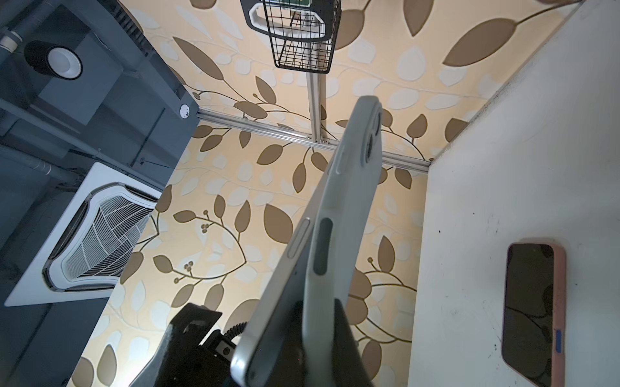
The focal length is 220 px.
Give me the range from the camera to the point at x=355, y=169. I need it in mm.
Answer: 101 mm.
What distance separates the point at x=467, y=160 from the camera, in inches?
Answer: 20.1 in.
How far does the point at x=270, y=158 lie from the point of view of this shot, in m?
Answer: 0.871 m.
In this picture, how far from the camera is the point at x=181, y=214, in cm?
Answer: 80.2 cm.
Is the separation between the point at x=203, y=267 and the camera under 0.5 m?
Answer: No.
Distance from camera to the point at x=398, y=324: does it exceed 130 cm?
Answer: No.
